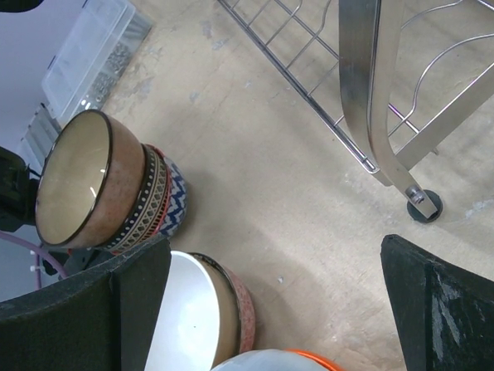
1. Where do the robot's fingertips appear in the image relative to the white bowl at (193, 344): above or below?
above
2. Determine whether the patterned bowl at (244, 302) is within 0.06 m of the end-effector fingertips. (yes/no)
no
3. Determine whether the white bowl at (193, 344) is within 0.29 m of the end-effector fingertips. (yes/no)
yes
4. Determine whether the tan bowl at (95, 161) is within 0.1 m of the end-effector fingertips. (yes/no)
no
